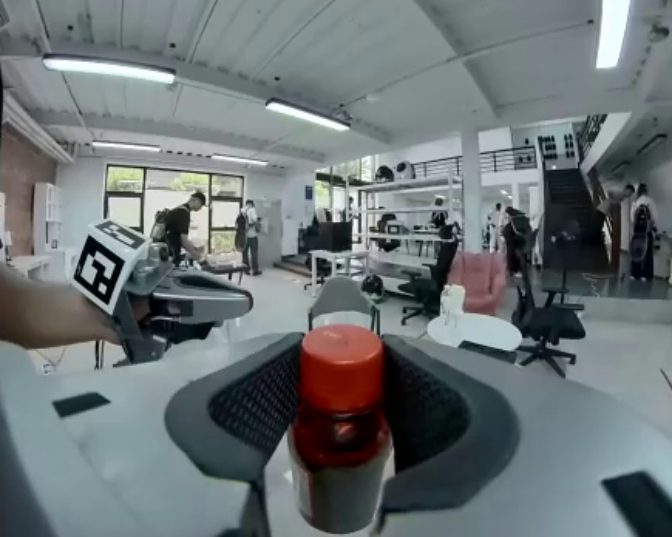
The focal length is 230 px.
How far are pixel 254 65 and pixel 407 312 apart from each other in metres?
3.485

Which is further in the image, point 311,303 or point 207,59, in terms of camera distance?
point 311,303

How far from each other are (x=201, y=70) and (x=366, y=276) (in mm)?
3510

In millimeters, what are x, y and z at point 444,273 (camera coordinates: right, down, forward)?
(1196, 86, 2485)

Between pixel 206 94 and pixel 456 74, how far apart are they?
309.5 cm

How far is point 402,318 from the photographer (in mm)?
2952

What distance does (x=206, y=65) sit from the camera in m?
1.711

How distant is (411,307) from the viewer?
303.0cm

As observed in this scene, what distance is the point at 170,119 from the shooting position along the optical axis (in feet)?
9.376

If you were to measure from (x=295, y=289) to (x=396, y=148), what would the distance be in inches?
127.45

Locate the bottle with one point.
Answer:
(343,445)

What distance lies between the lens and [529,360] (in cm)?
157.9

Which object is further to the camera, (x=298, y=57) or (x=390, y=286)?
(x=390, y=286)

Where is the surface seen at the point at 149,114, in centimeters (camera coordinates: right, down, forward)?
(-298.5, -225.2, 259.7)

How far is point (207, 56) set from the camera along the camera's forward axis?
5.137ft

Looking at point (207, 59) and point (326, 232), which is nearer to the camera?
point (207, 59)

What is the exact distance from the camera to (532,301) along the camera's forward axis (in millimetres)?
1506

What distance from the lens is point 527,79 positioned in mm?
1635
